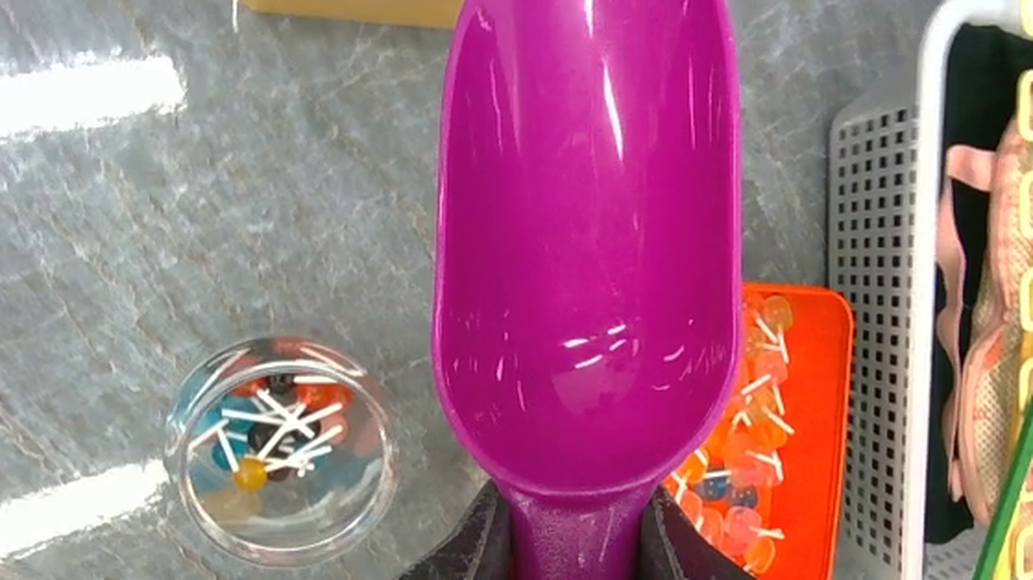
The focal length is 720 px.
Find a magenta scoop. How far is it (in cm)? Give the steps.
Position in the image: (584, 338)
Edges: (440, 395), (727, 395)
Apparent size = 727 - 440 = 287 px
Real size ≈ 5.3 cm
Distance from the camera = focal length · real size / apparent size = 720 · 5.3 / 287 = 13.3 cm
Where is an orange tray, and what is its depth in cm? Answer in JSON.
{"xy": [799, 507], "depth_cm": 43.5}
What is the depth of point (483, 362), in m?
0.14
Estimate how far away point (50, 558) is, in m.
0.30
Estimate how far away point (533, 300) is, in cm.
14.0
